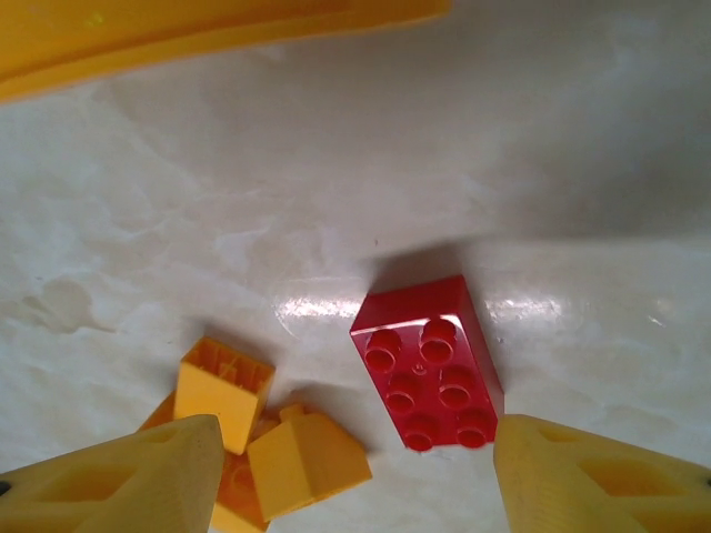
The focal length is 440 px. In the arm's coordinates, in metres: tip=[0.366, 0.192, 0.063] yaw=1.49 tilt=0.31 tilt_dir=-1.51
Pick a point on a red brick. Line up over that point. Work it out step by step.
Red brick: at (427, 361)
Spot straight below the gripper: (390, 351)
Gap right in the image ~ 0.010 m
Gap up in the image ~ -0.001 m
Image right, in the arm's axes = (cos(yaw), sin(yaw)) = (cos(1.49), sin(1.49)) = (0.081, 0.997)
Image up, in the arm's axes = (-sin(yaw), cos(yaw)) = (-0.997, 0.081)
Move = gap right * image right + gap up * image up = 0.010 * (0.081, 0.997) + (-0.001) * (-0.997, 0.081) = (0.002, 0.010) m
Target = tip + move = (0.366, 0.192) + (0.002, 0.010) = (0.368, 0.202) m
Length of the move = sqrt(0.002**2 + 0.010**2) = 0.010 m
Lined up to begin with (within 0.02 m)? 0.010 < 0.02, so yes
